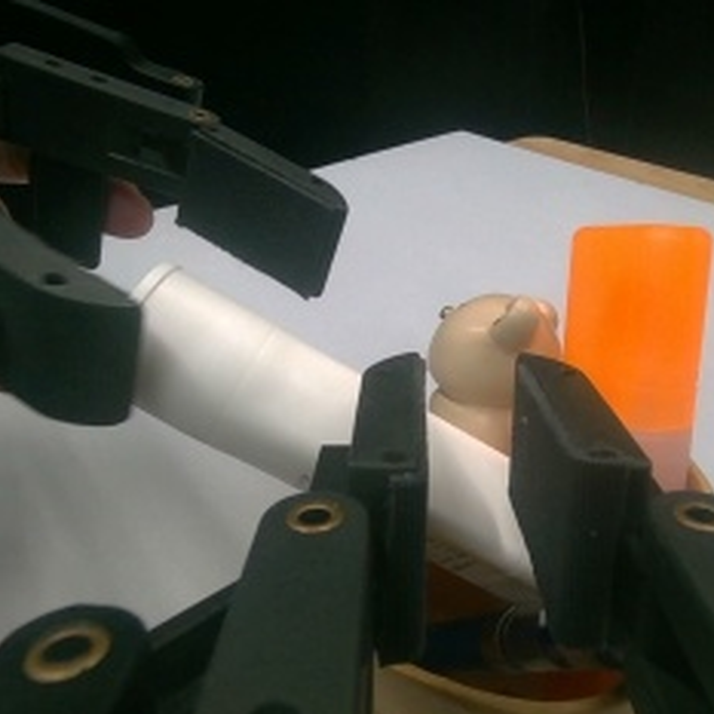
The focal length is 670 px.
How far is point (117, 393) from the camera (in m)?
0.101
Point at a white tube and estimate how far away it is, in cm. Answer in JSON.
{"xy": [240, 384], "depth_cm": 10.1}
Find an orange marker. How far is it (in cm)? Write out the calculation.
Position in the image: (641, 265)
Opposite edges: (565, 346), (699, 360)
Apparent size = √((699 - 565)² + (360 - 346)²) = 135 px
Physical size ≈ 2.3 cm
Depth = focal length × physical size / apparent size = 670 × 2.3 / 135 = 11.4 cm
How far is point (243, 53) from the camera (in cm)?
103.7
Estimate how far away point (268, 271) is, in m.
0.160
